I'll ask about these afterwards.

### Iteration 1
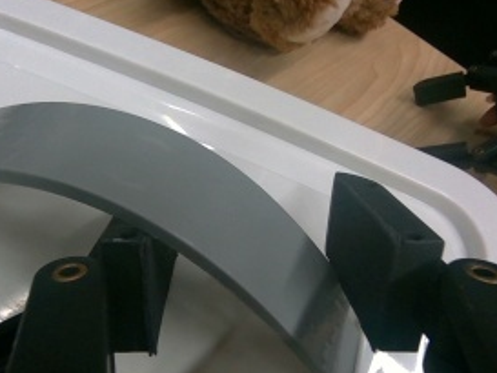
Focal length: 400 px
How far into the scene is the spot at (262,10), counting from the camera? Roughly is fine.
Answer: about 30cm
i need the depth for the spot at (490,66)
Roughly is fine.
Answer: about 35cm
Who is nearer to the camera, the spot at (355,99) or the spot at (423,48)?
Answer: the spot at (355,99)
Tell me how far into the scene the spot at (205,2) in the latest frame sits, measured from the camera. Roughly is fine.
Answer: about 36cm

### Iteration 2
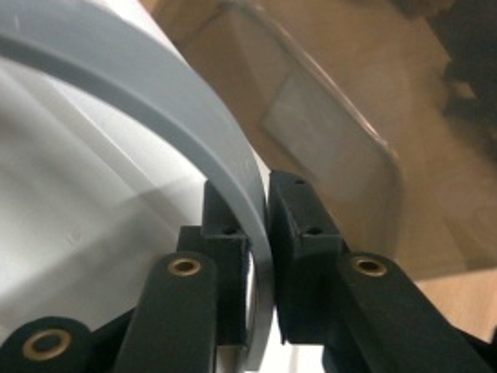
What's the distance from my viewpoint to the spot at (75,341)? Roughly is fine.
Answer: about 5cm
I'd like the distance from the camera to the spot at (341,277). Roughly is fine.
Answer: about 7cm
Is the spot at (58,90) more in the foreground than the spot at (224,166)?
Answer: no

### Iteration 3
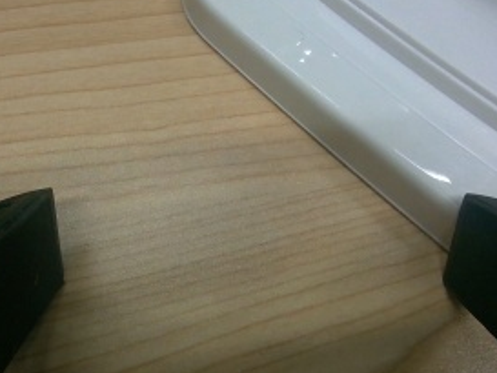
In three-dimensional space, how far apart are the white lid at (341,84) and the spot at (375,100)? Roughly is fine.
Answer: about 1cm
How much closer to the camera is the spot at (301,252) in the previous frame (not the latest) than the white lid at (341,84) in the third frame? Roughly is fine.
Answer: 5cm
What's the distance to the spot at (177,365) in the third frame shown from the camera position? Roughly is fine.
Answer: about 9cm
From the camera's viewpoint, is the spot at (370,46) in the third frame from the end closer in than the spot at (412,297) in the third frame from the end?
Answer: no
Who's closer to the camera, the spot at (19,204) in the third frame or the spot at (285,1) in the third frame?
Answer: the spot at (19,204) in the third frame
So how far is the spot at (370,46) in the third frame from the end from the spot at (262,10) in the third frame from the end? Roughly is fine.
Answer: about 16cm
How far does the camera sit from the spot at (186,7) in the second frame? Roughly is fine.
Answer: about 23cm
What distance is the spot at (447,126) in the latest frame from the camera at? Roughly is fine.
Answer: about 12cm
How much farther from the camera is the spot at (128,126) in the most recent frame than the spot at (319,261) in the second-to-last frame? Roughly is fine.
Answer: 4cm
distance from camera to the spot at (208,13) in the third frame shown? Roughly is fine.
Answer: about 13cm
